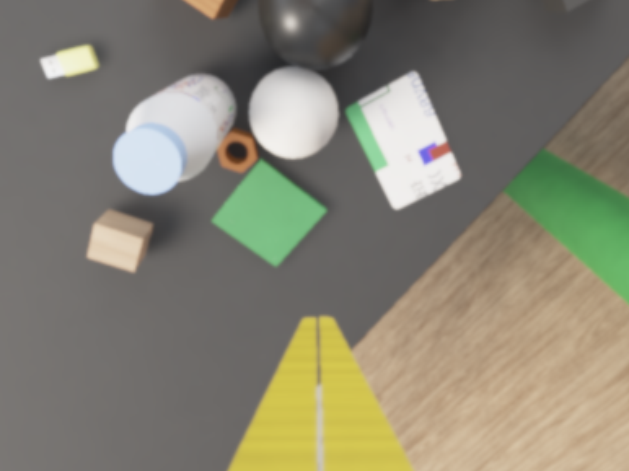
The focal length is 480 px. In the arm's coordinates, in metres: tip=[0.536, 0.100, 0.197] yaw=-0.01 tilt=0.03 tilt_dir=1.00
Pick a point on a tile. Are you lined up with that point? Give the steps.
Tile: at (269, 212)
Where the gripper would land: (308, 125)
Error right in the image ≈ -0.030 m
Error up in the image ≈ -0.076 m
Image right, in the arm's axes = (cos(yaw), sin(yaw)) = (cos(-0.01), sin(-0.01)) = (1.000, -0.010)
Image up, in the arm's axes = (-sin(yaw), cos(yaw)) = (0.010, 1.000)
Move = error right × image right + error up × image up = -0.030 × (1.000, -0.010) + (-0.076) × (0.010, 1.000) = (-0.031, -0.076) m
Target = tip + move = (0.536, 0.100) + (-0.031, -0.076) = (0.505, 0.024) m
Length of the move = √((-0.031)² + (-0.076)²) = 0.082 m
Lined up (within 0.02 m)? 0.082 ≥ 0.02, so no
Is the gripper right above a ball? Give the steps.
Ball: at (294, 111)
Where the gripper would land: (308, 125)
Error right in the image ≈ -0.008 m
Error up in the image ≈ 0.008 m
Image right, in the arm's axes = (cos(yaw), sin(yaw)) = (cos(-0.01), sin(-0.01)) = (1.000, -0.010)
Image up, in the arm's axes = (-sin(yaw), cos(yaw)) = (0.010, 1.000)
Move = error right × image right + error up × image up = -0.008 × (1.000, -0.010) + 0.008 × (0.010, 1.000) = (-0.008, 0.008) m
Target = tip + move = (0.536, 0.100) + (-0.008, 0.008) = (0.528, 0.108) m
Length of the move = √((-0.008)² + 0.008²) = 0.011 m
Lined up (within 0.02 m)? 0.011 < 0.02, so yes
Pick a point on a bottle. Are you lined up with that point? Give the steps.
Bottle: at (175, 134)
Where the gripper would land: (308, 125)
Error right in the image ≈ -0.062 m
Error up in the image ≈ 0.011 m
Image right, in the arm's axes = (cos(yaw), sin(yaw)) = (cos(-0.01), sin(-0.01)) = (1.000, -0.010)
Image up, in the arm's axes = (-sin(yaw), cos(yaw)) = (0.010, 1.000)
Move = error right × image right + error up × image up = -0.062 × (1.000, -0.010) + 0.011 × (0.010, 1.000) = (-0.062, 0.012) m
Target = tip + move = (0.536, 0.100) + (-0.062, 0.012) = (0.474, 0.112) m
Length of the move = √((-0.062)² + 0.012²) = 0.063 m
Lined up (within 0.02 m)? 0.063 ≥ 0.02, so no
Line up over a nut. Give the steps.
Nut: at (235, 162)
Where the gripper would land: (308, 125)
Error right in the image ≈ -0.053 m
Error up in the image ≈ -0.036 m
Image right, in the arm's axes = (cos(yaw), sin(yaw)) = (cos(-0.01), sin(-0.01)) = (1.000, -0.010)
Image up, in the arm's axes = (-sin(yaw), cos(yaw)) = (0.010, 1.000)
Move = error right × image right + error up × image up = -0.053 × (1.000, -0.010) + (-0.036) × (0.010, 1.000) = (-0.053, -0.035) m
Target = tip + move = (0.536, 0.100) + (-0.053, -0.035) = (0.483, 0.065) m
Length of the move = √((-0.053)² + (-0.035)²) = 0.064 m
Lined up to begin with (within 0.02 m)? 0.064 ≥ 0.02, so no
